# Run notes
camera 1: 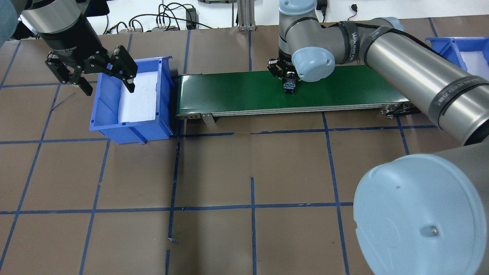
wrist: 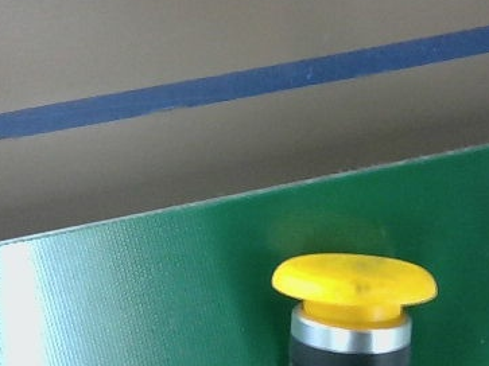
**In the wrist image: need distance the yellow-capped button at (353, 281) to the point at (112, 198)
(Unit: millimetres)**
Best guess: 125 millimetres.

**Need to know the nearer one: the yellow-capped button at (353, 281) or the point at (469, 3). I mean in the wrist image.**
The closer one is the yellow-capped button at (353, 281).

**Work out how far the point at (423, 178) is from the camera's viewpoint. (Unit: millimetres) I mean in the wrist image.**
About 172 millimetres.

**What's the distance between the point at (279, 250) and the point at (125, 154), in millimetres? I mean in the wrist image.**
Estimated: 96 millimetres.

